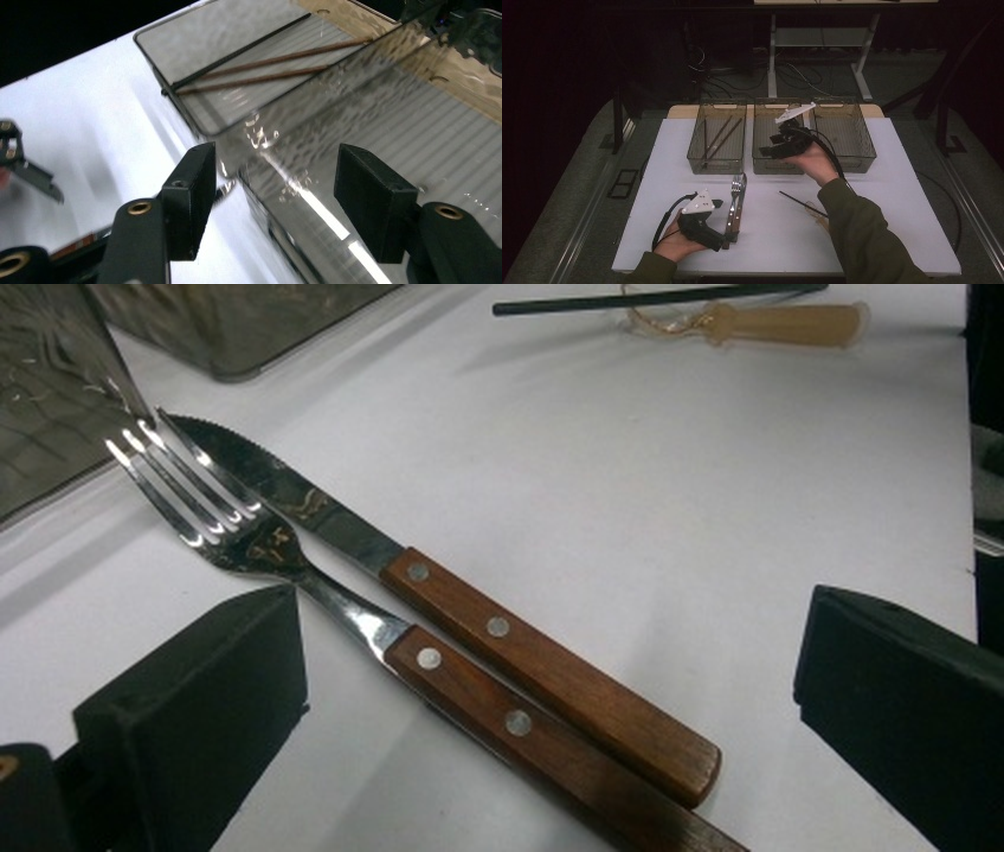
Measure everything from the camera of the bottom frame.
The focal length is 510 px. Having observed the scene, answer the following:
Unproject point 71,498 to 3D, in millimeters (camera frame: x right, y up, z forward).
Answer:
(-133, 21, 158)

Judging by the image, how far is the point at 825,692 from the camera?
3.06 inches

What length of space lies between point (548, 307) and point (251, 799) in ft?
0.763

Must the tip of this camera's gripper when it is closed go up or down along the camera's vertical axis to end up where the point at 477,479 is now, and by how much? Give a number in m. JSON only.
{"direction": "up", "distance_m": 0.037}

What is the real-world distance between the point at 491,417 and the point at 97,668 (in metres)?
0.148

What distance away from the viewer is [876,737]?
0.071 metres

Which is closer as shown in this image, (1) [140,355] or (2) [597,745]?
(2) [597,745]

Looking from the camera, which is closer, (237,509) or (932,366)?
(237,509)

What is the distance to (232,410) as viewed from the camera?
18.8 cm

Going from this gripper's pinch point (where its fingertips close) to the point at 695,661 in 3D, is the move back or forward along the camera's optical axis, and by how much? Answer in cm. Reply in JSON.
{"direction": "forward", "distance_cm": 3.1}

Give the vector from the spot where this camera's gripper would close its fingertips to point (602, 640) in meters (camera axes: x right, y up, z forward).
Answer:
(0.018, -0.014, 0.032)

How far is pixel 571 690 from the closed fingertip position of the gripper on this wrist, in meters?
0.027

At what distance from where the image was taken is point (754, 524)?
17.9 centimetres

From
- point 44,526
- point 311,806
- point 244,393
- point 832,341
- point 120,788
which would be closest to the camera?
point 120,788

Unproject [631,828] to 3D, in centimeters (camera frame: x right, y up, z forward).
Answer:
(2.7, -5.5, 10.6)

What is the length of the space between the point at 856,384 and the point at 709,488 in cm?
12.3

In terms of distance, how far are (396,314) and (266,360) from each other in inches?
2.72

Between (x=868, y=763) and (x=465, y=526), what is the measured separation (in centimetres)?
12.0

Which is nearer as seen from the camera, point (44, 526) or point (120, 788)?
point (120, 788)

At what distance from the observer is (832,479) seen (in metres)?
0.198

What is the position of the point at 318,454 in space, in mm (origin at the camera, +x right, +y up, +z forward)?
(-63, 40, 179)

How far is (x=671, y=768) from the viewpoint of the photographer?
0.114m

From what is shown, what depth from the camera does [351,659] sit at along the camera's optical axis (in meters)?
0.134

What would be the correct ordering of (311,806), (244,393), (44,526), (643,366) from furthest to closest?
(643,366), (244,393), (44,526), (311,806)

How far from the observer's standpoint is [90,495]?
0.520 ft

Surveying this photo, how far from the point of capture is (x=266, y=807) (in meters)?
0.111

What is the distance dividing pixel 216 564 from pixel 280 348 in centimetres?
10.7
